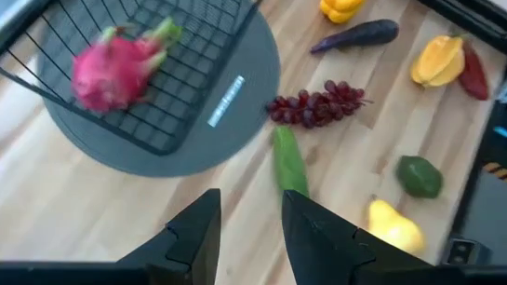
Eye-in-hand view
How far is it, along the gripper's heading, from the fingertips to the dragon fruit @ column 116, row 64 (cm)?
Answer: 28.4
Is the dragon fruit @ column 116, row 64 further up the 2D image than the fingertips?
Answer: Yes
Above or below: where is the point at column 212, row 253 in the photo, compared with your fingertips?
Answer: Below
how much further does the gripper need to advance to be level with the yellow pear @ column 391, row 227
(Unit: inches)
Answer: 9.7
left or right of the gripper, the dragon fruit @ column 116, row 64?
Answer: left
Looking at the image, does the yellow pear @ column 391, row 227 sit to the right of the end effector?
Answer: Yes
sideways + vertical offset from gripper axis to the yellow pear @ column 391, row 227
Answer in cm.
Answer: 20.7 right; 17.7 down
